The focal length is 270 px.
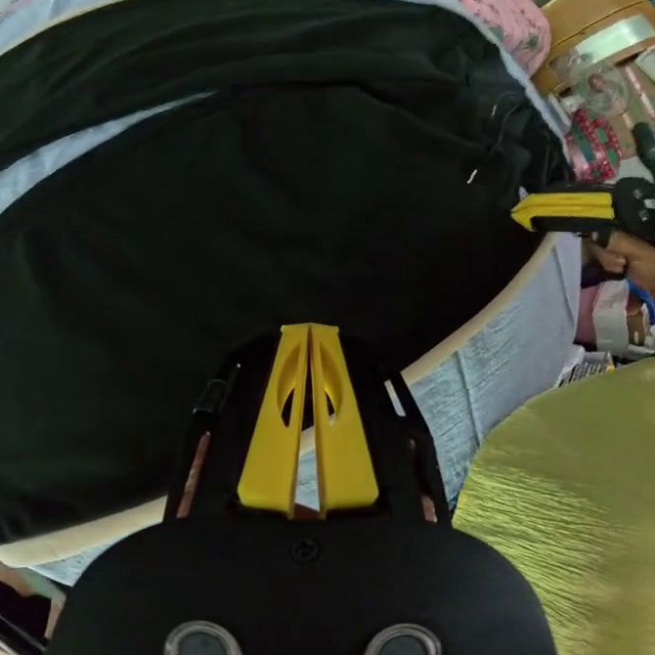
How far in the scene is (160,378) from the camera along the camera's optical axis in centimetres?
20.6

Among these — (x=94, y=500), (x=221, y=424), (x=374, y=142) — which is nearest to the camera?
(x=221, y=424)

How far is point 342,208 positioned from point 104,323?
0.816 ft

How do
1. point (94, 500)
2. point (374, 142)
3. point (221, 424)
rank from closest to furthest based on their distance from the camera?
point (221, 424)
point (94, 500)
point (374, 142)

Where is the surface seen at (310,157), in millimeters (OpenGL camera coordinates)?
(-15, 173, -250)

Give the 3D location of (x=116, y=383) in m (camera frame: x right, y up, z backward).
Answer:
(-0.182, -0.048, -0.192)

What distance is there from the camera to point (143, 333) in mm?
202

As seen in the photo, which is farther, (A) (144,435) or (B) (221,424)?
(A) (144,435)

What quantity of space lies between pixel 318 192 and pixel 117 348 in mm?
236

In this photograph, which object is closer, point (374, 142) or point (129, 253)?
point (129, 253)

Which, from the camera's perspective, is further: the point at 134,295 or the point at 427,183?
the point at 427,183

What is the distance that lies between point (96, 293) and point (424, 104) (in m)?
0.466

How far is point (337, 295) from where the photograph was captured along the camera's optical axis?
0.853 feet

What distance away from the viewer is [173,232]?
0.210m

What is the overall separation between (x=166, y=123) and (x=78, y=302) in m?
0.196

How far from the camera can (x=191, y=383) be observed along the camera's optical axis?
215mm

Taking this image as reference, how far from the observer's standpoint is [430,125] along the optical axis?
0.994ft

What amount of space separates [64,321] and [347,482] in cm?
26.8

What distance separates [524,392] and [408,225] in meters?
0.307

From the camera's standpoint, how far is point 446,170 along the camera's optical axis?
0.311 m

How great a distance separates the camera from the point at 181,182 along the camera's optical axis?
8.27 inches

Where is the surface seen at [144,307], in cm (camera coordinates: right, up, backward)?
(-15.6, 1.8, -20.2)

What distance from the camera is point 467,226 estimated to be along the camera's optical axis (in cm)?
32.1
